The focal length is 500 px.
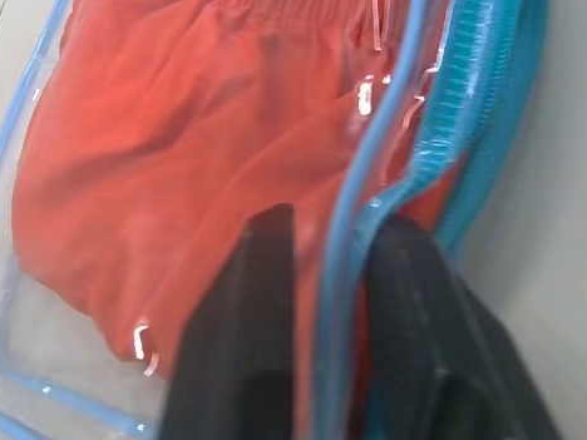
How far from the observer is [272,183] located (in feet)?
0.37

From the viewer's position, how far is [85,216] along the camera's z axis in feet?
0.47

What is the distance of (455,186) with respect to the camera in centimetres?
9.4

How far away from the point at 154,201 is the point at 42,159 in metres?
0.05

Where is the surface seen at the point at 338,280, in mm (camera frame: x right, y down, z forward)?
(7, 10, 83)

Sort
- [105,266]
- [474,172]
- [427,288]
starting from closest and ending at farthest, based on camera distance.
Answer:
[427,288]
[474,172]
[105,266]

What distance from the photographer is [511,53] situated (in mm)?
97

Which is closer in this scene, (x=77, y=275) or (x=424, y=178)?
(x=424, y=178)

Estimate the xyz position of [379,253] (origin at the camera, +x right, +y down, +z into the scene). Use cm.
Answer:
(1.4, 0.5, 7.9)

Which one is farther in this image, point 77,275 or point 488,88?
point 77,275

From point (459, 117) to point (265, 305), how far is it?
52mm

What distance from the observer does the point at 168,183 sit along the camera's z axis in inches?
5.25

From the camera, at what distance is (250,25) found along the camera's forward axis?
13.5 cm

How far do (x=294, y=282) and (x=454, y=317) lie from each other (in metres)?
0.02

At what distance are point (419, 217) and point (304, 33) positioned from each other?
6.4 centimetres

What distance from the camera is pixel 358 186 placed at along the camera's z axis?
8.9 centimetres

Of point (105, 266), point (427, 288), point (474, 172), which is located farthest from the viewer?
point (105, 266)

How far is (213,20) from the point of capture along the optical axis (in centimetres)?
14.1

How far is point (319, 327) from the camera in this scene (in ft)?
0.27

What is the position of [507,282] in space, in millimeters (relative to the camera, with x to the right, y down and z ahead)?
(44, 13, 103)

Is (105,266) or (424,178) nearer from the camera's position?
(424,178)

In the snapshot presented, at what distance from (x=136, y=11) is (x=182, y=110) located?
46 millimetres

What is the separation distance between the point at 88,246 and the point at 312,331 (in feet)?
0.27
